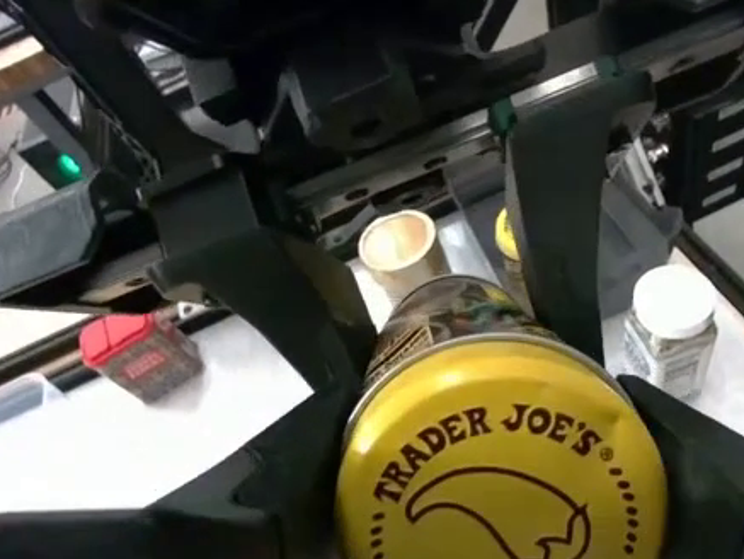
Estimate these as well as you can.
1. the white-lidded jar at 669,321 less than 40 cm from the end effector fingertips
yes
2. What is the Euclidean distance from the gripper fingertips to the lid at 503,496? Give it in centimetres. Just the number.
3.6
